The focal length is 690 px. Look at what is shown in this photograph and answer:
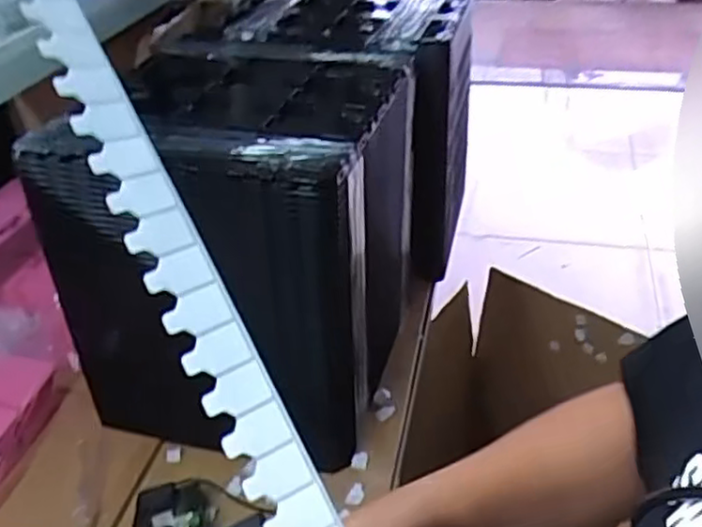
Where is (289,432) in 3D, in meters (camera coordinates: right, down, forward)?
(-0.027, 0.075, 0.307)

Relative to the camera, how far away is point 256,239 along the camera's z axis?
0.656m

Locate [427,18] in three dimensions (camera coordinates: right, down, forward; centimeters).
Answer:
(11.3, -36.3, 100.7)

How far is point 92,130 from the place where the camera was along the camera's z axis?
0.324 m

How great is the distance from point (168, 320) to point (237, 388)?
0.141ft

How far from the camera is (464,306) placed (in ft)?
4.126

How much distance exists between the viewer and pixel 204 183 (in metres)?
0.629

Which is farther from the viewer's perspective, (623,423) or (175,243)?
(623,423)

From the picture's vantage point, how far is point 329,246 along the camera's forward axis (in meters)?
0.690

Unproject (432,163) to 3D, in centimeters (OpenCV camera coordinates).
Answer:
(13.8, -17.0, 116.0)

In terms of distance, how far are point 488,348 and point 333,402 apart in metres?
0.553

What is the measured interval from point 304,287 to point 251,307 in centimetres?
5.7

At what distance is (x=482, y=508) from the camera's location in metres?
0.383

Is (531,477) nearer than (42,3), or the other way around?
(42,3)

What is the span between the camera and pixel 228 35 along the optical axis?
94.3cm

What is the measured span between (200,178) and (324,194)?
0.114m

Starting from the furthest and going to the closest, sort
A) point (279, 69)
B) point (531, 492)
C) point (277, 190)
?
1. point (279, 69)
2. point (277, 190)
3. point (531, 492)

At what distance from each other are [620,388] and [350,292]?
1.167ft

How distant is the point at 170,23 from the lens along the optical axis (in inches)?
43.67

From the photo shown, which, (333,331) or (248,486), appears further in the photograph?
(333,331)

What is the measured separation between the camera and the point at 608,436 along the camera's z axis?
41.1 centimetres

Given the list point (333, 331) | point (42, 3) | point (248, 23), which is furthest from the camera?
point (248, 23)

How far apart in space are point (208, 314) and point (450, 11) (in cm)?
89.0
